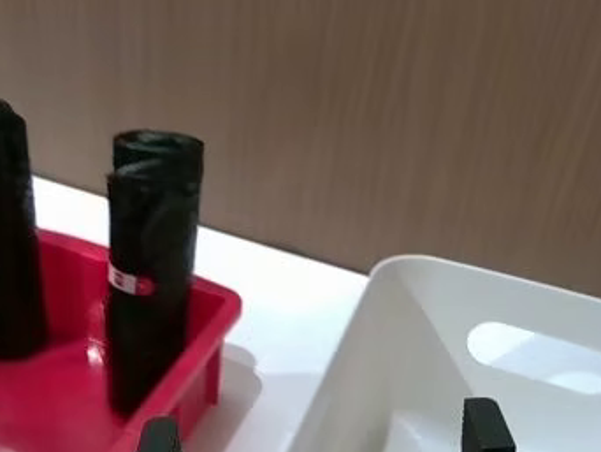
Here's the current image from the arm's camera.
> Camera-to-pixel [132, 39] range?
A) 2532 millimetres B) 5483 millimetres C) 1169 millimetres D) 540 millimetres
D) 540 millimetres
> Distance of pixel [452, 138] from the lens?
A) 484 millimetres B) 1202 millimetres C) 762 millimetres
A) 484 millimetres
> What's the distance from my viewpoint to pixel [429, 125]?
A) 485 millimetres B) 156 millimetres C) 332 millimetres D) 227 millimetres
A) 485 millimetres
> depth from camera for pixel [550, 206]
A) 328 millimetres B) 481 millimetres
B) 481 millimetres
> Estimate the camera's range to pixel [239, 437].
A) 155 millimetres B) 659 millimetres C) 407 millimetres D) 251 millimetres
C) 407 millimetres
